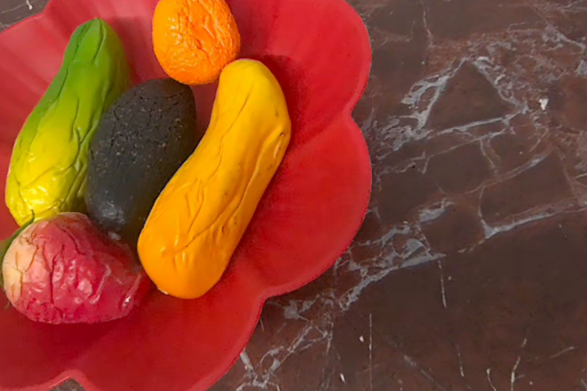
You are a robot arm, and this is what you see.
What is the distance between the camera and the dark avocado, in cm? Tell me briefly.
Answer: The dark avocado is at a depth of 26.2 centimeters.
What is the distance between the camera and the small orange, in cm? Tell me briefly.
Answer: The small orange is at a depth of 27.6 centimeters.
What is the distance between the camera and the yellow-orange fruit near 217,183, in cm? Tell me briefly.
Answer: The yellow-orange fruit near 217,183 is at a depth of 24.9 centimeters.
What is the distance between the camera and the fruit bowl, in cm? Tell me briefly.
Answer: The fruit bowl is at a depth of 24.9 centimeters.
What is the distance between the camera and the green-yellow fruit near 66,121, in cm? Tell me briefly.
Answer: The green-yellow fruit near 66,121 is at a depth of 28.0 centimeters.
What is the distance between the camera and the red-pink peach, in cm? Tell me briefly.
Answer: The red-pink peach is at a depth of 23.5 centimeters.
3 centimeters of clearance, enough for the red-pink peach? Yes or no?
Answer: No.
